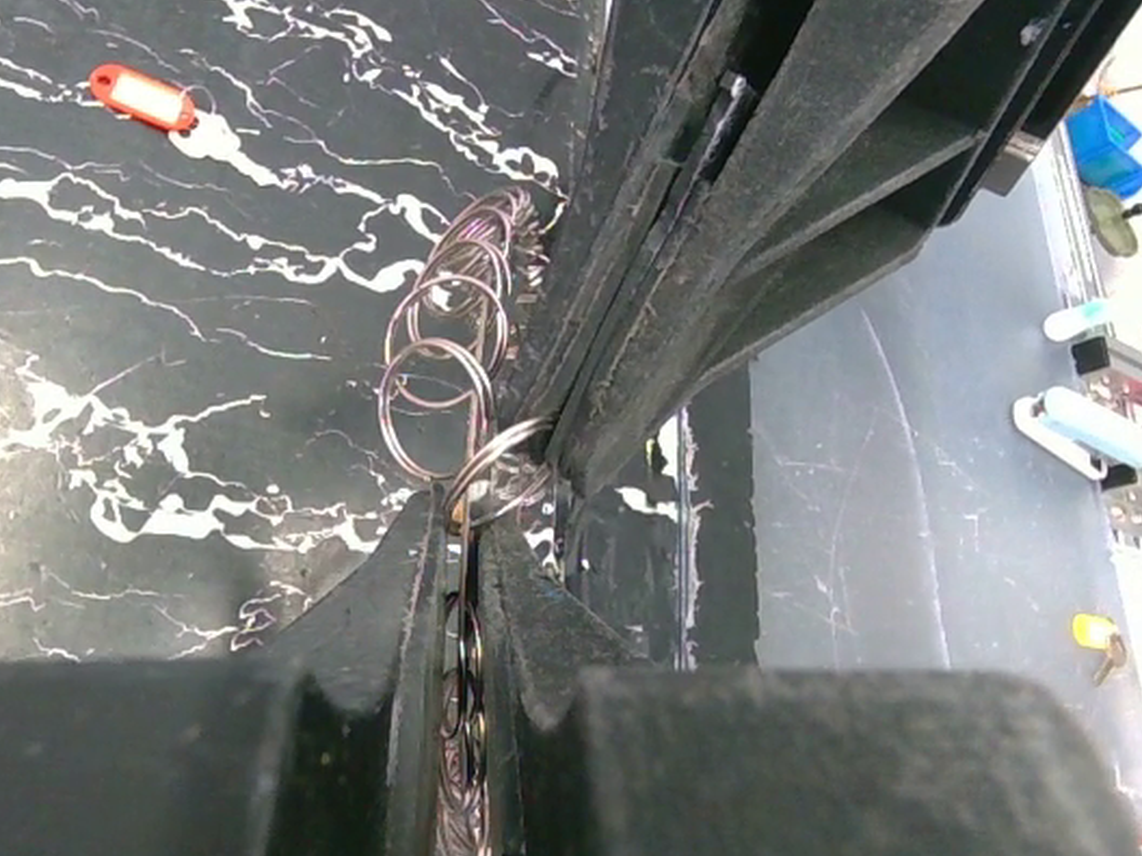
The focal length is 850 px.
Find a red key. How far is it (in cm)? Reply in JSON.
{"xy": [126, 91], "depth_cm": 40.0}
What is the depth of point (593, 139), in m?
0.11
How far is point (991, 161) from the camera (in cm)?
13.2
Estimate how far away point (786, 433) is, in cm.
53.9
